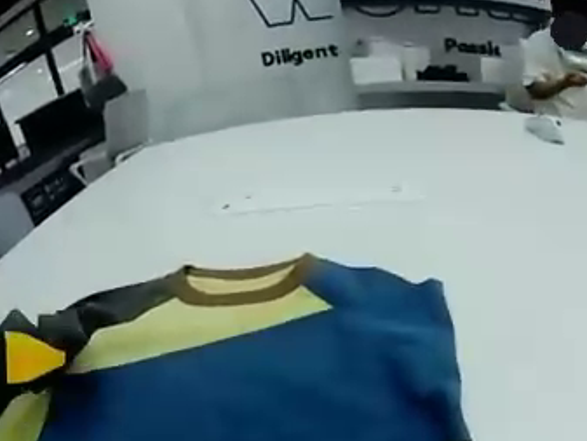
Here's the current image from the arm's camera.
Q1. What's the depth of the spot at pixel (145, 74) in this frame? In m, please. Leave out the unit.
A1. 2.359

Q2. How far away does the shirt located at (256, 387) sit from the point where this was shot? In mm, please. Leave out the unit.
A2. 217

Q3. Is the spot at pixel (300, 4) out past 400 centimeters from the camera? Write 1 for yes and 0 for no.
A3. 0

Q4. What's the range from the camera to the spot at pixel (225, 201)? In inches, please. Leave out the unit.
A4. 20.8

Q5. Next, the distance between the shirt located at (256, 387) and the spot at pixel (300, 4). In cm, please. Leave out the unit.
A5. 267.0

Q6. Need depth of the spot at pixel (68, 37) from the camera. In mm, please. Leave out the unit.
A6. 2817

